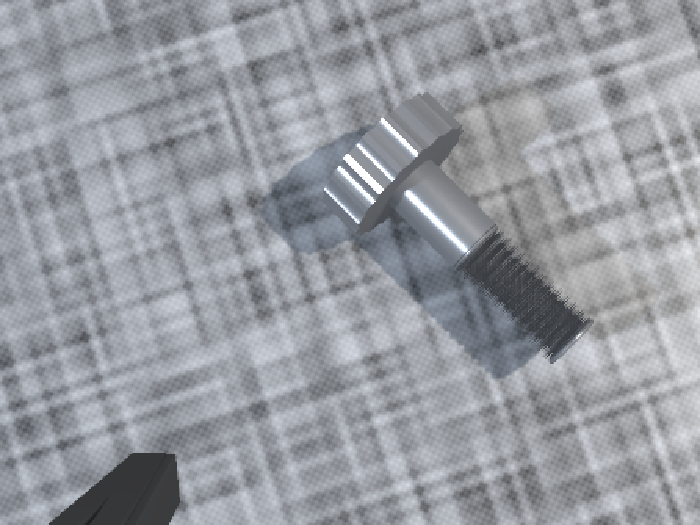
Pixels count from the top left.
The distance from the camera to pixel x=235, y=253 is 264 mm.
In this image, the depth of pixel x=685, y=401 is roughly 248 mm.
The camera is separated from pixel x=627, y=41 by 263 mm.
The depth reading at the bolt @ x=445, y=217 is 233 mm.
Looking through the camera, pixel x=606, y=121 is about 261 mm away.
